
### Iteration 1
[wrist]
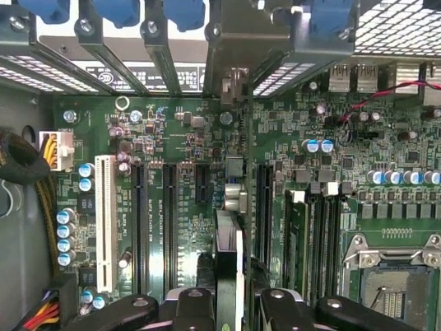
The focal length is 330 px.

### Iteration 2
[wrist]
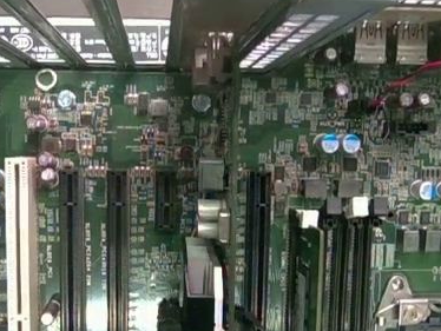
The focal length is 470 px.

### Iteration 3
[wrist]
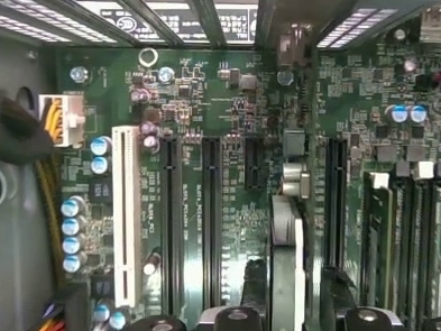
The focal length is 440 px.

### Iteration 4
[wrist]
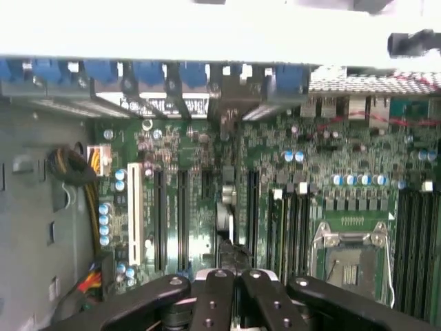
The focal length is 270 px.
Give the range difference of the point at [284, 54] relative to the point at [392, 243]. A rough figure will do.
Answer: -7 inches
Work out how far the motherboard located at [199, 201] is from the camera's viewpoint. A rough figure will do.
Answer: 10 inches
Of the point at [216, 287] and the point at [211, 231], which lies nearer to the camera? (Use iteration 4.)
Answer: the point at [216, 287]
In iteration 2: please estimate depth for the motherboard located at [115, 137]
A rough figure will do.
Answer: 8 inches
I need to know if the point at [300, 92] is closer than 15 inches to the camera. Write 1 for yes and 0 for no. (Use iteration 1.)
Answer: 1
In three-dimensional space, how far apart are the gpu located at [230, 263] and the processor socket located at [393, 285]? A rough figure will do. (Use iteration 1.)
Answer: 6 inches
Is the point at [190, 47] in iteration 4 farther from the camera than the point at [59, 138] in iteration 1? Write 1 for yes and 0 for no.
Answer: 0
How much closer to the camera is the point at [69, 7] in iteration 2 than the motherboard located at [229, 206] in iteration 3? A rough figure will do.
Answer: 4 inches
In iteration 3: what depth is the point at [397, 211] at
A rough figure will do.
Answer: 9 inches
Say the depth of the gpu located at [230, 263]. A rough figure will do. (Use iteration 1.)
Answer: 5 inches
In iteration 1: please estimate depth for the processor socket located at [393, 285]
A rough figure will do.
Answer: 9 inches
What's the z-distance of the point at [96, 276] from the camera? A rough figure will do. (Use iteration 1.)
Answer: 8 inches
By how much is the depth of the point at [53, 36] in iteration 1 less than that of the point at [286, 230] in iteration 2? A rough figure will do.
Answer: 4 inches
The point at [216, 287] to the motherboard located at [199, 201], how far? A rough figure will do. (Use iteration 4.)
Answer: 6 inches
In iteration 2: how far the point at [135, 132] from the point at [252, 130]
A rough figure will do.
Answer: 2 inches
